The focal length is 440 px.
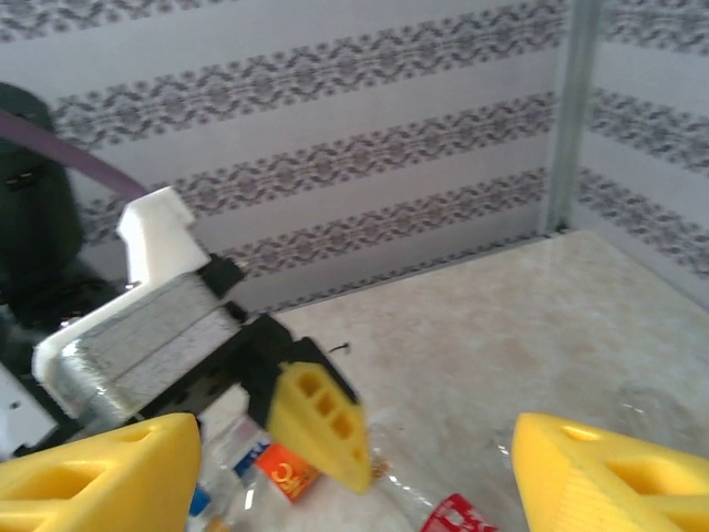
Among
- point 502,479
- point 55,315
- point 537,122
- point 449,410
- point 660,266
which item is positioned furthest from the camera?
point 537,122

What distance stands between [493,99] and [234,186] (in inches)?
16.82

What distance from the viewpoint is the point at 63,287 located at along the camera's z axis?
7.56 inches

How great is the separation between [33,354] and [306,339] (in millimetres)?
114

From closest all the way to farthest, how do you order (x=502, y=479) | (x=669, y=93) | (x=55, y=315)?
(x=55, y=315)
(x=502, y=479)
(x=669, y=93)

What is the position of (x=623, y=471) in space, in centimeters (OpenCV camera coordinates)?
(4.4, 3.3, 7.0)

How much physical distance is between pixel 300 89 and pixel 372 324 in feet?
1.164

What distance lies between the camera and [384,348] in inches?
24.60

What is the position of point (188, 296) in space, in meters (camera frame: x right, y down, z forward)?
(-0.048, 0.007, 0.126)

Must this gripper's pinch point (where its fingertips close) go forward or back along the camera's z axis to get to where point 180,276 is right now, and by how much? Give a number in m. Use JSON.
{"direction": "forward", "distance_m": 0.035}

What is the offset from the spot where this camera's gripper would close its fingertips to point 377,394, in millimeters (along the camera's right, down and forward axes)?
(28, 124, 469)

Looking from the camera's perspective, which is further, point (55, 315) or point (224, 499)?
point (224, 499)

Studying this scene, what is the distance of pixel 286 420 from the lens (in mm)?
205

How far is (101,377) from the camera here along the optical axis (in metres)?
0.107

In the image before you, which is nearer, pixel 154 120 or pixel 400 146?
pixel 154 120

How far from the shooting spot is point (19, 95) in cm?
16.1

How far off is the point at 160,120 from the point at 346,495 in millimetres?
518

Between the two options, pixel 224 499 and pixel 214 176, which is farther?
pixel 214 176

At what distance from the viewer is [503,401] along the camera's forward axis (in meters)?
0.526

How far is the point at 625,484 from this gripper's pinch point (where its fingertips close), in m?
0.050

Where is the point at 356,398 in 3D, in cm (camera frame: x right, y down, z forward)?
(0.1, 6.0, 20.3)

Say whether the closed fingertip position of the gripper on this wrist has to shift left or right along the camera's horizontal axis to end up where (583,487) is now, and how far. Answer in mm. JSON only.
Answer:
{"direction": "right", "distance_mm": 35}

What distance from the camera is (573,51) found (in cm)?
66.0

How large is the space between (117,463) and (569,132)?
0.821 m

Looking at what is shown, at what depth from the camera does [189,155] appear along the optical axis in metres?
0.610

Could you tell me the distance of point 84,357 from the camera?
4.23 inches

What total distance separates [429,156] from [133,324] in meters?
0.655
